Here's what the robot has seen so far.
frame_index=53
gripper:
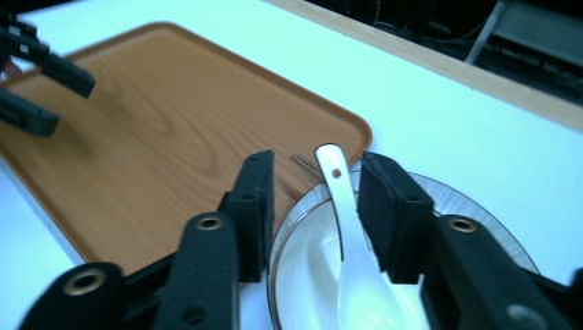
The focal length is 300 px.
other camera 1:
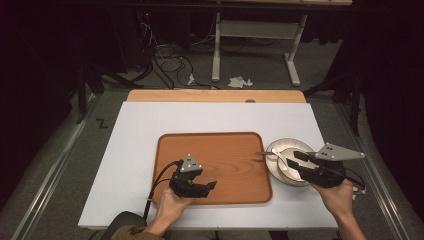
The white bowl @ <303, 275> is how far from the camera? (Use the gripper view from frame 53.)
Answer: 8.0 inches.
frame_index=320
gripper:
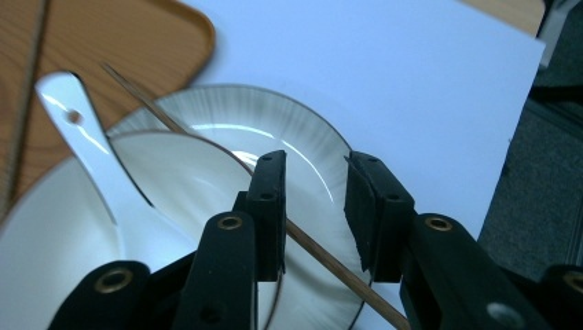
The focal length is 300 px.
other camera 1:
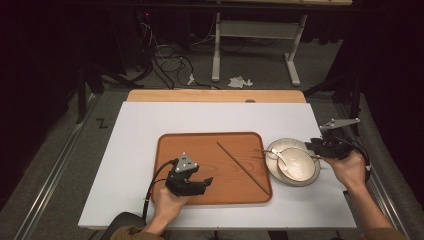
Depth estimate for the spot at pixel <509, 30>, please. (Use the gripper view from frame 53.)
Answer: 55.5 inches.
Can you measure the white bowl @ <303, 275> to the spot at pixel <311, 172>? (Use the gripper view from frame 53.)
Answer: 4.1 inches.
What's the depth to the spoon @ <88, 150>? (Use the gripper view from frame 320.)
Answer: 5.0 inches.
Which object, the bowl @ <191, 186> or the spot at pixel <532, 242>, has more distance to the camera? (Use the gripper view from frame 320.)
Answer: The spot at pixel <532, 242>.
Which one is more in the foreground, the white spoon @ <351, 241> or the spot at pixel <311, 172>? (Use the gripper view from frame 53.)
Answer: The white spoon @ <351, 241>.
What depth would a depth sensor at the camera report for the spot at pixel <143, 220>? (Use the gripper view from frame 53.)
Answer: 9.8 inches.
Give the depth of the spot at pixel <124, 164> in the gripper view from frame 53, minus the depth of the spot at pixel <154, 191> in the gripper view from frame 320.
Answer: 4.8 inches.
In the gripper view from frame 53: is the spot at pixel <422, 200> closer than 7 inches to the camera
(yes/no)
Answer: Yes.
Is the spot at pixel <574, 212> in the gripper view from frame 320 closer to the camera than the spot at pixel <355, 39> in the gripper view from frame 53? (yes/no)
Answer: No.
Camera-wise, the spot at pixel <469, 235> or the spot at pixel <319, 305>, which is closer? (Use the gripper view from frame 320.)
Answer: The spot at pixel <469, 235>.
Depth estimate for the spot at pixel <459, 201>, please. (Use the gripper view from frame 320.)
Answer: 8.3 inches.
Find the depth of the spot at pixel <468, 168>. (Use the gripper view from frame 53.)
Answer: 11.4 inches.
